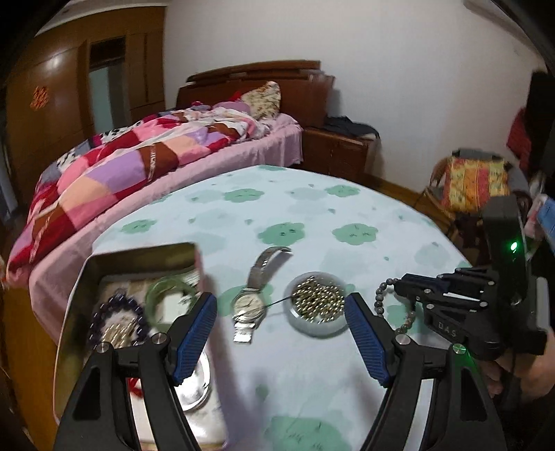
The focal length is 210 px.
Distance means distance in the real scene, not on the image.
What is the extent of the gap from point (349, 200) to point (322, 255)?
14.5 cm

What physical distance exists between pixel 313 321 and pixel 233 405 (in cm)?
10.1

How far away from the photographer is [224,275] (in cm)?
23.3

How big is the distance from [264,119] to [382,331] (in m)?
1.641

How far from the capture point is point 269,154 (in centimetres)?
123.0

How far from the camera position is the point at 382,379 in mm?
60

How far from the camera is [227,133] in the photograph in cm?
109.3

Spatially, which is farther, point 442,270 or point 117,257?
point 442,270

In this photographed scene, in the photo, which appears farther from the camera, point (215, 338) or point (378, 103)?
point (378, 103)

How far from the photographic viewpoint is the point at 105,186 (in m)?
0.573

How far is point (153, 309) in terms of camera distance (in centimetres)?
17.9

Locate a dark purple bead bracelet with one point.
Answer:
[119, 312]

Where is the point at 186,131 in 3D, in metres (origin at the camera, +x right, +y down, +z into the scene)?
(-0.512, -0.592, 0.984)

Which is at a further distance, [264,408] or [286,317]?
[286,317]

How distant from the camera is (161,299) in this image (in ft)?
0.646

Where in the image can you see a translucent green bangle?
(169, 301)

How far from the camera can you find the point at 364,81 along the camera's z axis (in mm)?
1260

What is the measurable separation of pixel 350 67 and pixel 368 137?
2.152 ft

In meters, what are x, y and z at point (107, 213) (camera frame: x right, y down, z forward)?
(-0.614, -0.093, 0.576)
